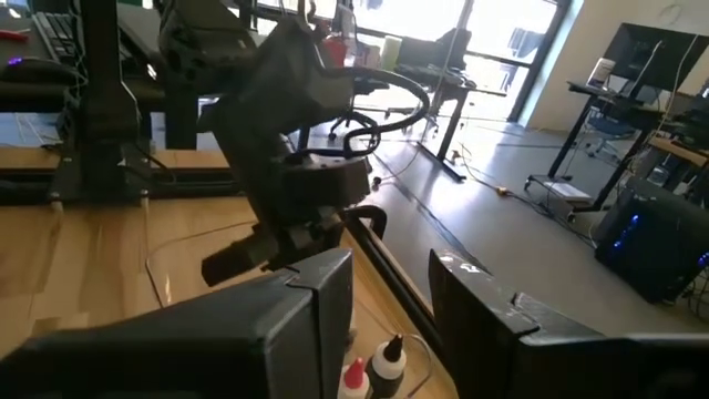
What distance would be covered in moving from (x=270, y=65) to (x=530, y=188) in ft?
10.714

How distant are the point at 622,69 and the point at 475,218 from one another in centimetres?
159.2

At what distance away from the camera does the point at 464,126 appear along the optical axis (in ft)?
13.992

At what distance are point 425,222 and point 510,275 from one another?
0.587 m

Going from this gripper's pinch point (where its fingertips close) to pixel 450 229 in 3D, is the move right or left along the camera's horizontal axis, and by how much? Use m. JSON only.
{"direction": "right", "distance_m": 0.558}

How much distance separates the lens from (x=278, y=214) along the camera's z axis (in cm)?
29.8

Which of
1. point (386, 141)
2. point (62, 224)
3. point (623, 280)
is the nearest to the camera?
point (62, 224)

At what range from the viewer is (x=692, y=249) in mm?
2006

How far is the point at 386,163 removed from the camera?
296.5 cm

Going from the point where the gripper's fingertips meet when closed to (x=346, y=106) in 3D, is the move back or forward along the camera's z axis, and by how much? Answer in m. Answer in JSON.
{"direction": "forward", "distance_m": 0.164}

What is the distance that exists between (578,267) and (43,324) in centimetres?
257.5

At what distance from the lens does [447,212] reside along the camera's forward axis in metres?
2.488

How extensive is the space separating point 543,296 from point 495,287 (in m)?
2.159

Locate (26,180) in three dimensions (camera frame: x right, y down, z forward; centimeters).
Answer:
(-49.0, -2.8, 51.7)

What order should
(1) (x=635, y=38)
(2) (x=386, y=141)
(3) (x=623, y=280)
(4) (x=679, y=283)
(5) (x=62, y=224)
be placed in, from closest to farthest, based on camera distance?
(5) (x=62, y=224) < (4) (x=679, y=283) < (3) (x=623, y=280) < (1) (x=635, y=38) < (2) (x=386, y=141)

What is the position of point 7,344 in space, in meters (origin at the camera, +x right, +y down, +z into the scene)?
(-0.335, 0.137, 0.336)

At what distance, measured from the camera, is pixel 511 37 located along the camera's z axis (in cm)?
421.4

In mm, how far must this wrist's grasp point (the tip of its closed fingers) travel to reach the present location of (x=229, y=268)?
173

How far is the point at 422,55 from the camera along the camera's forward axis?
2548mm

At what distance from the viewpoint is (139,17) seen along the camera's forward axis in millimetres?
991

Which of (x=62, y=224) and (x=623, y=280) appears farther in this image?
(x=623, y=280)

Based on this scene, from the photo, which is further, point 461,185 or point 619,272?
point 461,185

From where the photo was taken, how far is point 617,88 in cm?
275.4

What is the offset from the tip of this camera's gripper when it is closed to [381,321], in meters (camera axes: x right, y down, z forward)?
(0.016, 0.141, 0.357)

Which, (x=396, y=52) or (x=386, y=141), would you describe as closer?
(x=396, y=52)

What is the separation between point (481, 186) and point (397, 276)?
8.641 feet

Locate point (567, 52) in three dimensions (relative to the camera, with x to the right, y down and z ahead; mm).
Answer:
(2509, -1782, 4324)
